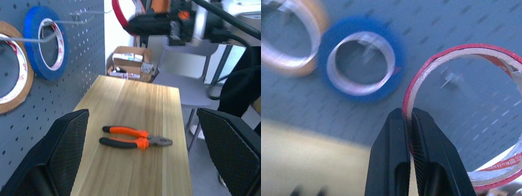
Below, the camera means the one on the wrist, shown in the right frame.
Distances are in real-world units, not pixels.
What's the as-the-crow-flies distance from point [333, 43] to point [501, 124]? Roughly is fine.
308 millimetres.
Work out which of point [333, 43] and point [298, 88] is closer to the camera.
Point [333, 43].
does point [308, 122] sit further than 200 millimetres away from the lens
Yes.
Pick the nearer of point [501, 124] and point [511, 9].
Point [511, 9].
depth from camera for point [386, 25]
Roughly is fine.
181 millimetres.
